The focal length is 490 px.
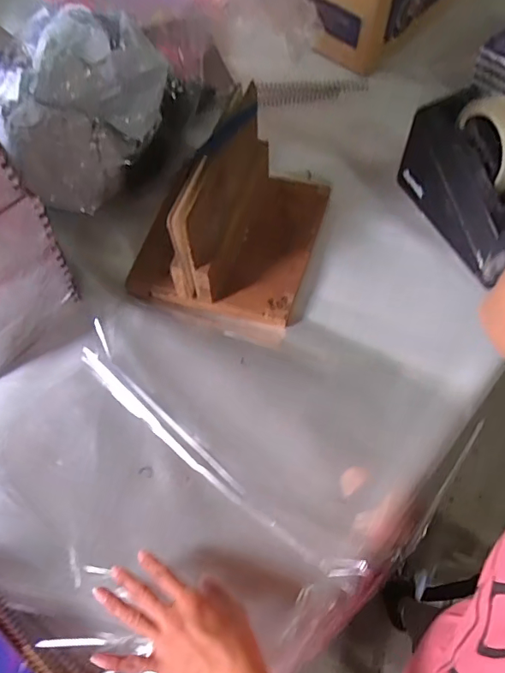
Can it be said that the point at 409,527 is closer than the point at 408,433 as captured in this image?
Yes

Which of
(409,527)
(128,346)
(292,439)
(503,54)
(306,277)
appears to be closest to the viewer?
(409,527)

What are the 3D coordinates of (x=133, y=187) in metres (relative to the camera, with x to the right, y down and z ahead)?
(-0.160, -0.174, 0.714)

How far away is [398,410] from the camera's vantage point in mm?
530

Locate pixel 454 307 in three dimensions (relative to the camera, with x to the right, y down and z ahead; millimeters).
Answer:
(224, -17, 592)

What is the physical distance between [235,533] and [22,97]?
1.771 feet

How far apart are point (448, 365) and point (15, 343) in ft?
1.588

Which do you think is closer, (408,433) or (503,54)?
(408,433)

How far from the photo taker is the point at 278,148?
0.739 metres

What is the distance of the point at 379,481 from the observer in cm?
48.5

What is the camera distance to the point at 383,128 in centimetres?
75.0

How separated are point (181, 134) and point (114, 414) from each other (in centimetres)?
39.7

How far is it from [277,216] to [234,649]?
497 mm

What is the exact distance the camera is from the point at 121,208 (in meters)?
0.707

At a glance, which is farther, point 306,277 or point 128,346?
point 306,277

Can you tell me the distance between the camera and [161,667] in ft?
1.061

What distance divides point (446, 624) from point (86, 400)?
42.7 cm

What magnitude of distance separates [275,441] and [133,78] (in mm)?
443

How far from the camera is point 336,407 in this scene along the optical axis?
53.7cm

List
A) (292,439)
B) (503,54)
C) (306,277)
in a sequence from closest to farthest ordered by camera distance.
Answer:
(292,439), (306,277), (503,54)

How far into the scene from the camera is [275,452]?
504 millimetres

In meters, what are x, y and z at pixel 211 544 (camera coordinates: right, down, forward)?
(-0.041, 0.210, 0.445)

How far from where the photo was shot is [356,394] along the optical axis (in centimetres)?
54.6
